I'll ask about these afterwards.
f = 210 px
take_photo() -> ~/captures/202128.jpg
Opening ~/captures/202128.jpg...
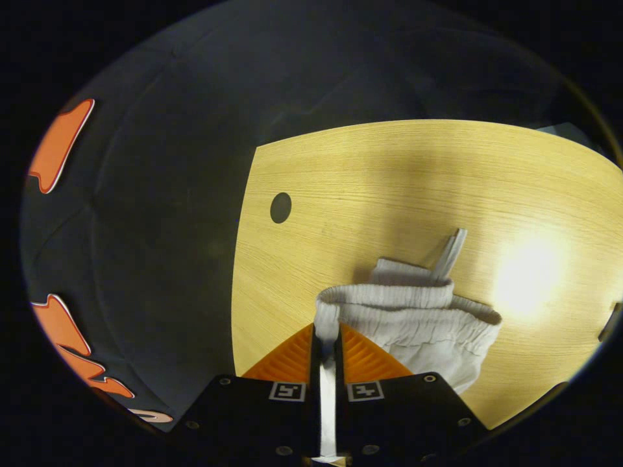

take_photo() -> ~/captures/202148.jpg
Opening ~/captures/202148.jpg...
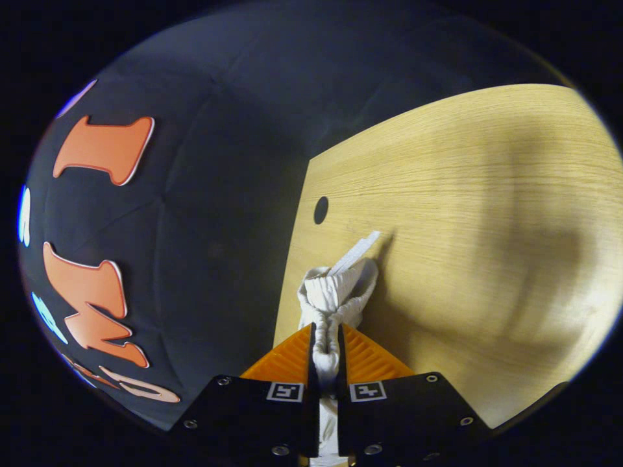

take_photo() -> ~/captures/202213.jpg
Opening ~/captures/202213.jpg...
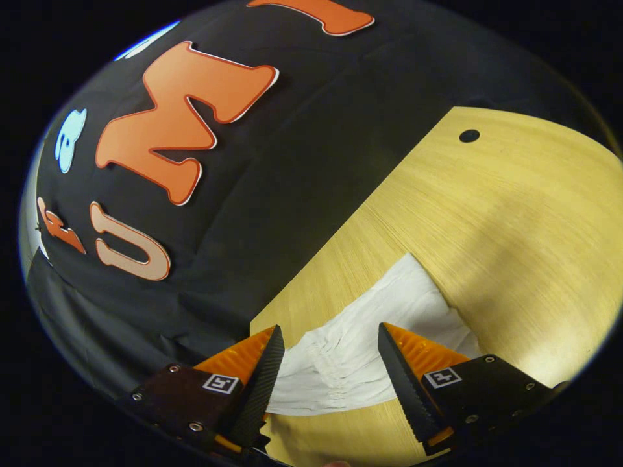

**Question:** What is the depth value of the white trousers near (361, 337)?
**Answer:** Roughly 30.7 cm.

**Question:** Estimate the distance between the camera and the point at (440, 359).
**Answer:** Roughly 7.6 cm.

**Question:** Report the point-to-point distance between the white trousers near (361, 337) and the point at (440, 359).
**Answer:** Roughly 26.2 cm.

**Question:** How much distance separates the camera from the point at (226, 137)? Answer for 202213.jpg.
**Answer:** Roughly 38.9 cm.

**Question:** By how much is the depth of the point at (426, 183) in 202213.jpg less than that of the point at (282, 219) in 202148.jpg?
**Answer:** 12.5 cm.

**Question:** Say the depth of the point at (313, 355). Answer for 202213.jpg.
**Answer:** Roughly 35.8 cm.

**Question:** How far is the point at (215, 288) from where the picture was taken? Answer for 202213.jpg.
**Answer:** Roughly 67.0 cm.

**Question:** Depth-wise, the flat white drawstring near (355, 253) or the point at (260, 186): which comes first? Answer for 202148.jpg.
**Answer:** The flat white drawstring near (355, 253).

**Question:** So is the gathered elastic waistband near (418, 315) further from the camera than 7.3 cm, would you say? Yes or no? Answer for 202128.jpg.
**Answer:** Yes.

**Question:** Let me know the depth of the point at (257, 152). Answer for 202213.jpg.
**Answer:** Roughly 43.8 cm.

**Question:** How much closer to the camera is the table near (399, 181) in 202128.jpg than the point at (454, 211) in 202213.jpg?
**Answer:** 9.2 cm.

